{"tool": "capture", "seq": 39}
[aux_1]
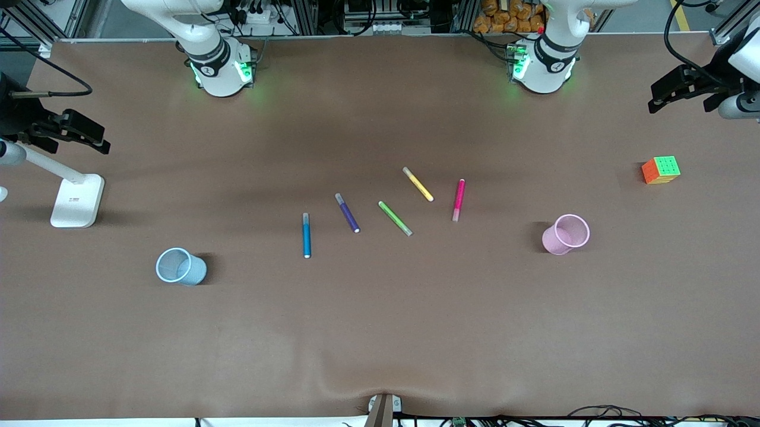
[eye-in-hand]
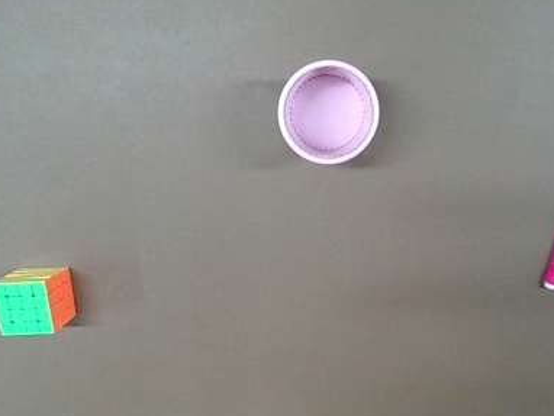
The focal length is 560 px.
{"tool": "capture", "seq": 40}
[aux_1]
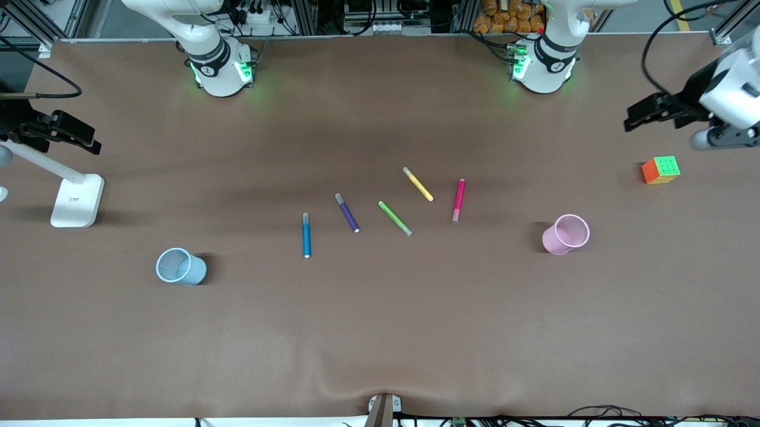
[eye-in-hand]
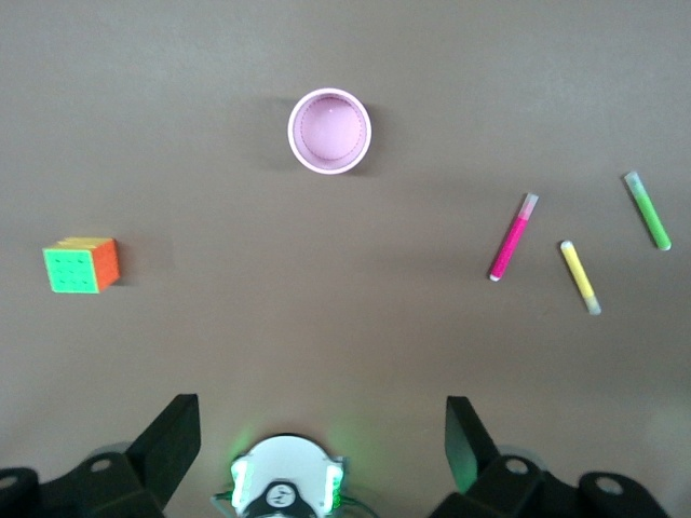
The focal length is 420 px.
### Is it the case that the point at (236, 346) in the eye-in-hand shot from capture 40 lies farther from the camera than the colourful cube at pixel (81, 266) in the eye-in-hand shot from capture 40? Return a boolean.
True

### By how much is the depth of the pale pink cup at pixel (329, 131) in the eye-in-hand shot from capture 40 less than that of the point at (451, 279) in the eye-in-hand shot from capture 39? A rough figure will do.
89 mm.

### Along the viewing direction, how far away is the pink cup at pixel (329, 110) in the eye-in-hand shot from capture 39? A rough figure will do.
Approx. 598 mm.

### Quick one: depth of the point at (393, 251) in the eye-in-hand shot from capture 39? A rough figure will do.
Approx. 625 mm.

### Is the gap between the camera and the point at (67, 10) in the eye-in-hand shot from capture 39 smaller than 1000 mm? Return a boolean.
True

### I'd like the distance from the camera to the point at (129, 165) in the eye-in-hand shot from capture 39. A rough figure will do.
Approx. 632 mm.

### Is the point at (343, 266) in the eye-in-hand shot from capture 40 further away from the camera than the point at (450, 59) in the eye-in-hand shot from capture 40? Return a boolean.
True

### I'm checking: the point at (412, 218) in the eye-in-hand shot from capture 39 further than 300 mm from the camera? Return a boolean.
True

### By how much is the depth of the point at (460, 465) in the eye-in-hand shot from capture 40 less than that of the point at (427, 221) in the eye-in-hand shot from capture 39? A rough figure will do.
488 mm.

